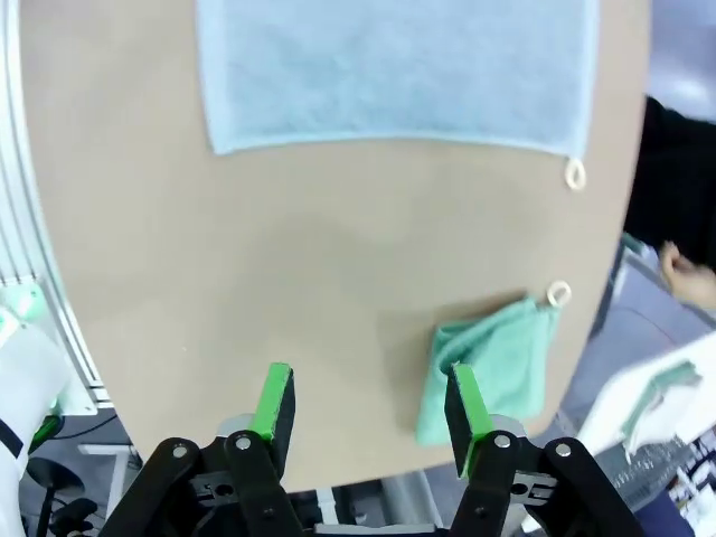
Going straight from the flat towel located at (x=392, y=67) to the spot at pixel (x=317, y=246) covers 6.2 in.
Relative to the camera, the spot at pixel (x=307, y=241) sits at a depth of 13.1 in.
Measured from the camera, the flat towel located at (x=392, y=67) is 11.0 in away.
The camera is separated from the spot at pixel (x=539, y=310) by 16.8 in.
The camera sees the spot at pixel (x=317, y=246) at a depth of 13.3 in.
Of the spot at pixel (x=328, y=266) and the folded green towel located at (x=492, y=360), the lower depth value goes to the spot at pixel (x=328, y=266).
